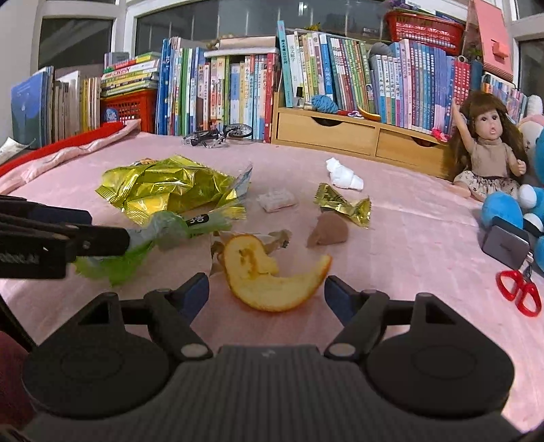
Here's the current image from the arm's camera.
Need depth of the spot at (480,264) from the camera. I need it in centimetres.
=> 20.8
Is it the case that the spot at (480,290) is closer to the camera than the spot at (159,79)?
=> Yes
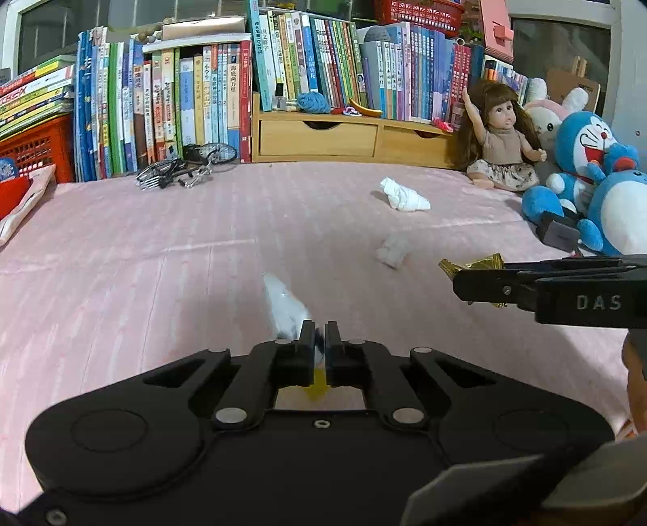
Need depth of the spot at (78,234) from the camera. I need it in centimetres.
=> 27.4
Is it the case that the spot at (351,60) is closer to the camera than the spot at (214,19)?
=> No
